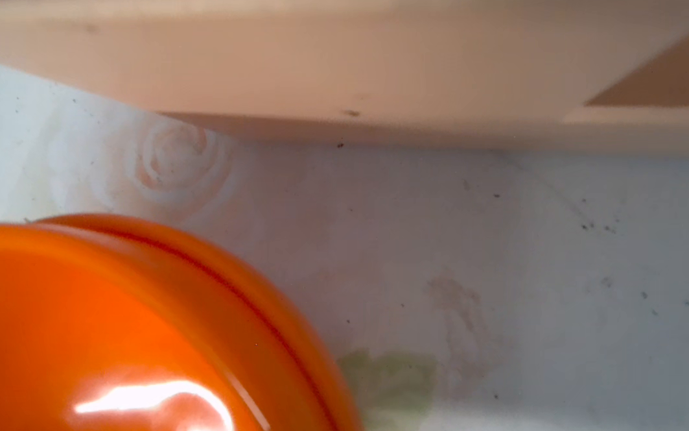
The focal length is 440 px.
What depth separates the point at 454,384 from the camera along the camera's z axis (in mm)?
128

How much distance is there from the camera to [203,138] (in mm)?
139

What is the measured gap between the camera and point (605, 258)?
0.399ft

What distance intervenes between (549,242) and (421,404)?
5.6cm

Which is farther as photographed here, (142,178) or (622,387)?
(142,178)

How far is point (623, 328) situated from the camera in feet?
0.398

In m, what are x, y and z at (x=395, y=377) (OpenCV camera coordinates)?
(0.014, 0.044, 0.131)

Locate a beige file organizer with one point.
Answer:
[301,60]

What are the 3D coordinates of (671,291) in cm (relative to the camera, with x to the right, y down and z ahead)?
(8.4, 1.8, 11.9)

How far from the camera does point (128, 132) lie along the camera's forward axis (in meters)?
0.144

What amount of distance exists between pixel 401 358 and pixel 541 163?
0.065 meters

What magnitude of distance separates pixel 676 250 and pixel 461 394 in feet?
0.217

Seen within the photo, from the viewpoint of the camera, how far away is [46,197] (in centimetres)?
14.9

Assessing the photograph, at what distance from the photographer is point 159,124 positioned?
0.465ft

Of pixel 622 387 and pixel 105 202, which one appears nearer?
pixel 622 387

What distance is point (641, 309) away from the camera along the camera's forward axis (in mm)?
121

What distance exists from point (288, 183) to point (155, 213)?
4.7cm
